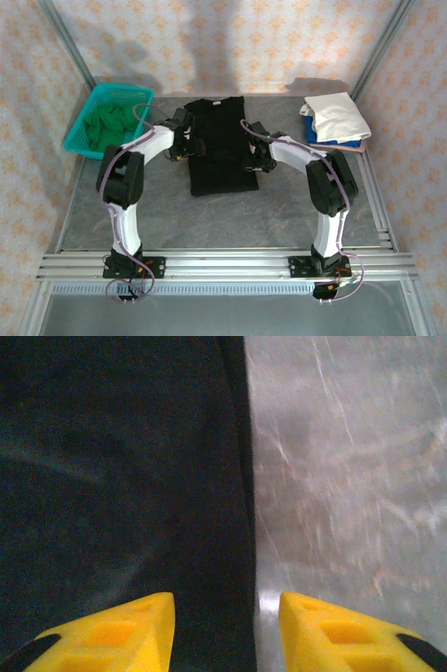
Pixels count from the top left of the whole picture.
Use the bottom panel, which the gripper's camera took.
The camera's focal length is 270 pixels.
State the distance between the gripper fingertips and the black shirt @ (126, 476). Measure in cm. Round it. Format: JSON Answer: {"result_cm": 6}
